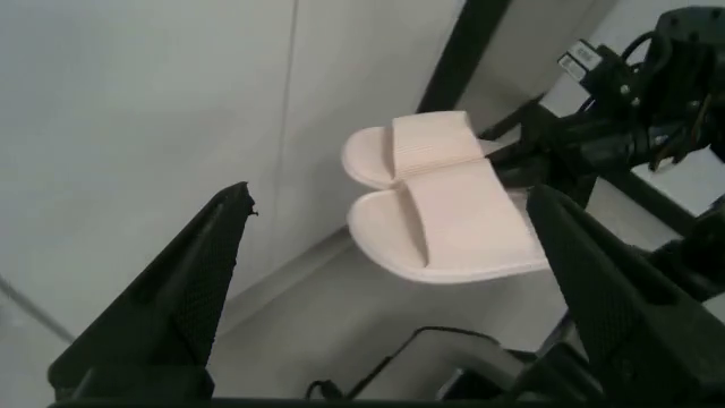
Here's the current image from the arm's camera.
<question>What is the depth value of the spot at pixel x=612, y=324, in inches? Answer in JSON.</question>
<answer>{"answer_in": 3.3}</answer>
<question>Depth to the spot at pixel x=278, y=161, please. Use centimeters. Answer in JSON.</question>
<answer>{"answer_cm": 39.7}</answer>
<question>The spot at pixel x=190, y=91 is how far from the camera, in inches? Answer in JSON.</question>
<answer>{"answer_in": 10.4}</answer>
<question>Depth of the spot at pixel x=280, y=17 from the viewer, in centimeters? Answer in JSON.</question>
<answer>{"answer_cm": 28.5}</answer>
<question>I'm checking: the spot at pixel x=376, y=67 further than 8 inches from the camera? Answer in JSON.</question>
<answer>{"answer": true}</answer>
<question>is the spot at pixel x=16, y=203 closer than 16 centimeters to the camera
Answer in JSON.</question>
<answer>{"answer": false}</answer>
